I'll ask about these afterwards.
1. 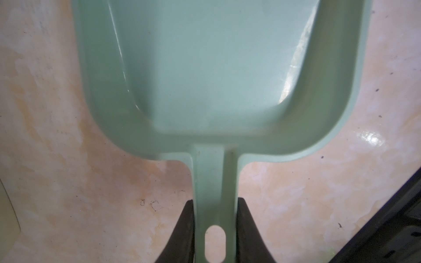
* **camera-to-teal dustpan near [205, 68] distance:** 0.10m
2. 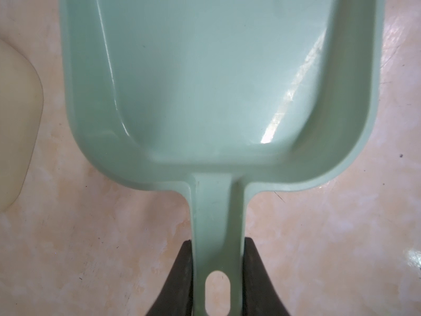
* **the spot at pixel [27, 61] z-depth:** 0.17m
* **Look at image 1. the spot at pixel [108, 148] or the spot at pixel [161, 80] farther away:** The spot at pixel [108, 148]
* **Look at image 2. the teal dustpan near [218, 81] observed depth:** 0.10m
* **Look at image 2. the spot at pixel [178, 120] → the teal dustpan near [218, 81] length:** 0.03m
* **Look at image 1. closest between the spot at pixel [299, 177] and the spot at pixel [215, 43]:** The spot at pixel [215, 43]
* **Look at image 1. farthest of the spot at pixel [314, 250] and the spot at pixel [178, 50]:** The spot at pixel [314, 250]
